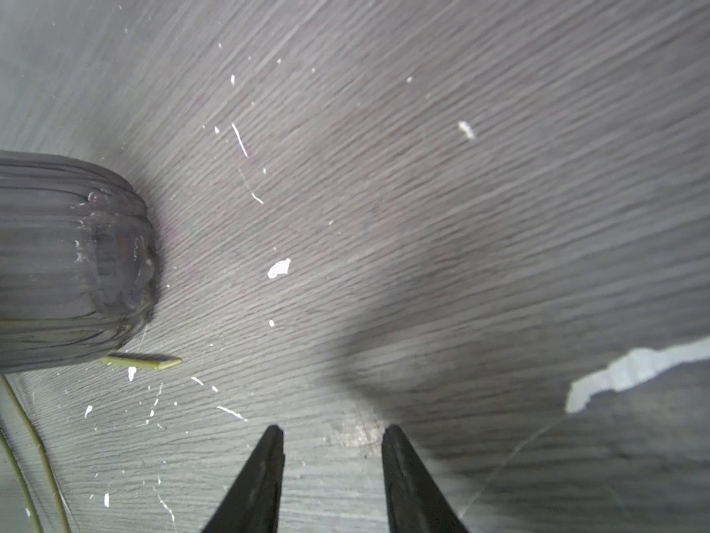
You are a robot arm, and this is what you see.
(1) From the camera's viewpoint, is the spot at <536, 405> closer in than the spot at <224, 432>?
a. Yes b. No
Solution: a
(2) At what distance from the camera does the spot at <293, 444> appear?
a. 124 mm b. 567 mm c. 265 mm d. 1213 mm
Solution: a
(3) Need the closer of the spot at <394, 313> and the spot at <113, 221> to the camera.
a. the spot at <113, 221> b. the spot at <394, 313>
Solution: b
(4) What's the z-distance of the spot at <339, 111> from the camera?
a. 107 mm b. 222 mm c. 25 mm d. 51 mm
Solution: a
(5) I want to know how far the spot at <447, 99> is from the camera.
a. 62 mm b. 91 mm
Solution: b
